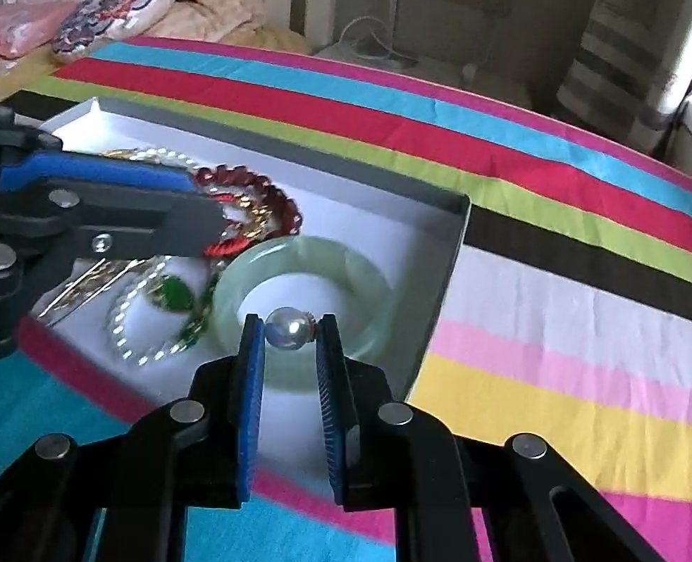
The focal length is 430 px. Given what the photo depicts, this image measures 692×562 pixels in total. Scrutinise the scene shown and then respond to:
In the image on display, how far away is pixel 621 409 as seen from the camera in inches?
7.13

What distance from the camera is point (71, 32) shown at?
719 mm

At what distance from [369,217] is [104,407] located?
176 millimetres

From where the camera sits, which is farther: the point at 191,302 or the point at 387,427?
the point at 191,302

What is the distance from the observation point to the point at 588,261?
25.8 centimetres

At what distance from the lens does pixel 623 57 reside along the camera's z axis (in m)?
0.58

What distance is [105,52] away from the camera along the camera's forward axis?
445 mm

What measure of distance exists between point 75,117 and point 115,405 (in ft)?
0.78

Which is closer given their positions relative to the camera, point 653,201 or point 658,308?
point 658,308

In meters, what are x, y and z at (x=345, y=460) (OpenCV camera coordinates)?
(0.001, 0.033, 0.075)

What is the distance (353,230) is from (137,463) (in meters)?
0.20

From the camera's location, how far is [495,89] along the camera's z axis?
0.87 m

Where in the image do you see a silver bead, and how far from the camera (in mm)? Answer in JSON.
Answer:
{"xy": [289, 327], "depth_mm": 129}

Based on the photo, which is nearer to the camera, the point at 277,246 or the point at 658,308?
the point at 277,246

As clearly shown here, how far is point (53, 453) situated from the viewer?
62 millimetres

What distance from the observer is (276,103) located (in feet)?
1.19

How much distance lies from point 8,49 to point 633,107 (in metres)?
1.58

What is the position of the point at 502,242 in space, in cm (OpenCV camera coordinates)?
(9.8, -2.2, 25.9)
